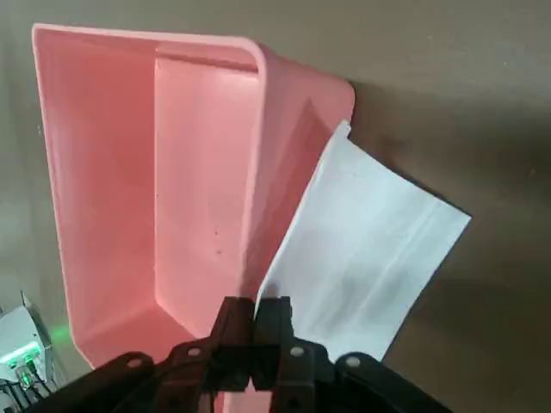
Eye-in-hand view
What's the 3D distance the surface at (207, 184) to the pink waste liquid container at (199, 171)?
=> 15mm
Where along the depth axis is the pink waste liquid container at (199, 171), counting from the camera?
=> 318mm
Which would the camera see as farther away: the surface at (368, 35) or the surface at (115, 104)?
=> The surface at (115, 104)
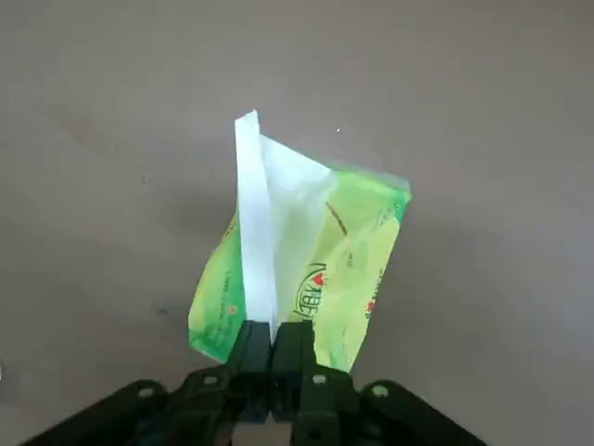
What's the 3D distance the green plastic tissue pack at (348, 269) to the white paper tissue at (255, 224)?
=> 61mm
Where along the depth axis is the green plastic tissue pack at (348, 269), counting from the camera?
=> 192mm
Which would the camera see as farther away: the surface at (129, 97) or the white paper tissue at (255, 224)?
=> The surface at (129, 97)
